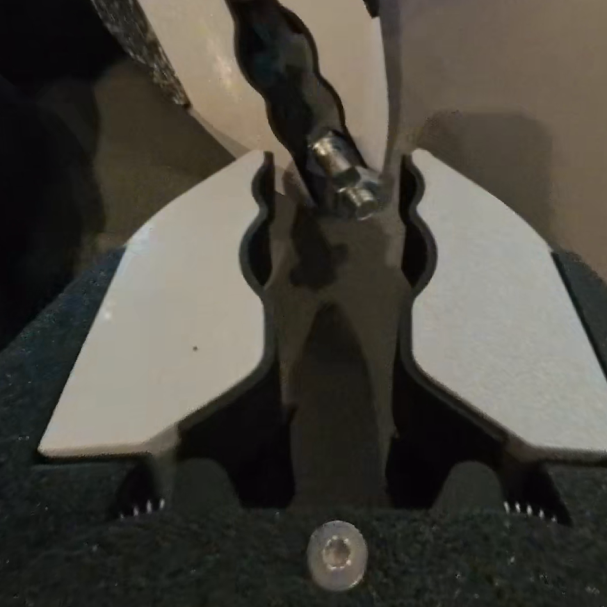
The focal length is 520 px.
> Can you see whether the point at <529, 332> or the point at <24, 2> is farther from the camera?
point at <24, 2>
> Between the point at <503, 32> and the point at <182, 361>, what's closest to the camera?
point at <182, 361>
> Calculate the distance from the point at <24, 2> to the point at <503, 32>. I need it in cm. Number only.
24.5
> which is nearer, the point at <299, 173> or the point at <399, 97>
point at <299, 173>
> Can you tell how far the point at <207, 118> is from the camera? I need it in cm. Number only.
17.0
> I'd like to know the distance between the point at <299, 173> and the point at <529, 332>. I need it in cm. Number only.
11.7
> what is distance between the point at <182, 361> and the point at <207, 118>
I need it in cm. Number only.
12.0
